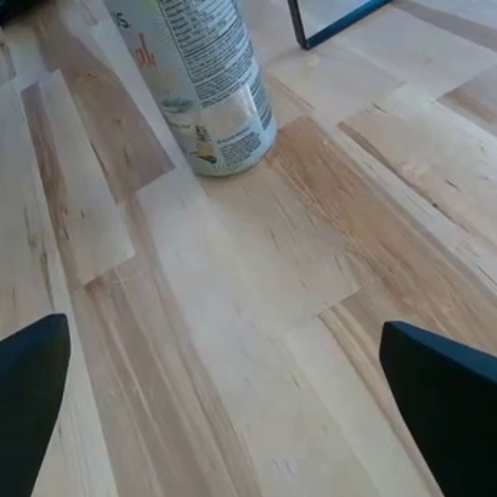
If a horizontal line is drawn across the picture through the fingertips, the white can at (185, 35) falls above it.
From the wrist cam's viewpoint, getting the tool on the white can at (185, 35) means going up.
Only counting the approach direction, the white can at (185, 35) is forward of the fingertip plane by 12.7 cm.
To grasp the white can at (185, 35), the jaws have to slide left.
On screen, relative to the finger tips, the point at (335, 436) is lower.
